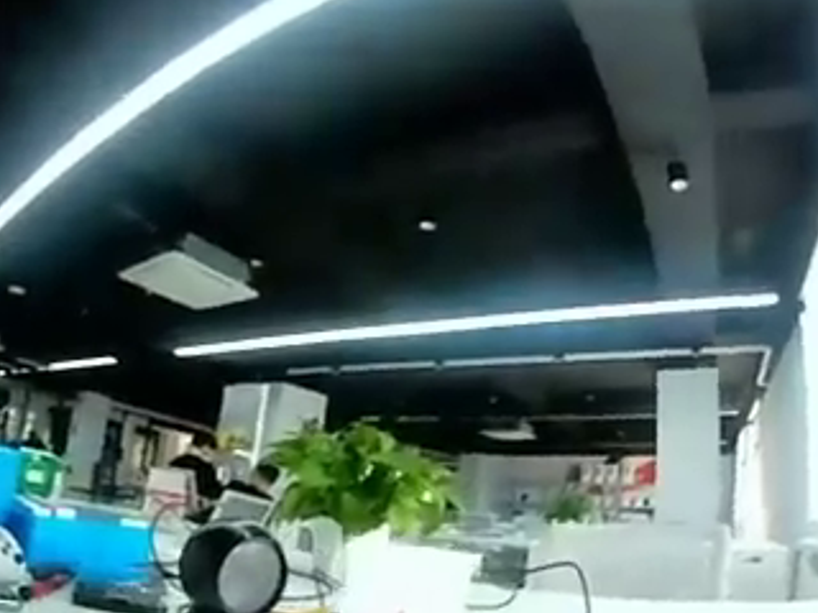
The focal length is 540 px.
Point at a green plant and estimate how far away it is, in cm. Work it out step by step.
Location: (364, 481)
Edges: (362, 422), (365, 529)
Size in pixels = sqrt((365 - 362)^2 + (529 - 422)^2) = 107 px
Real size: about 19.9 cm
Depth = focal length * real size / size in pixels = 540 * 19.9 / 107 = 100.4 cm
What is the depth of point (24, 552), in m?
0.560
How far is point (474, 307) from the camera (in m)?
4.362
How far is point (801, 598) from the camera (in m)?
1.704
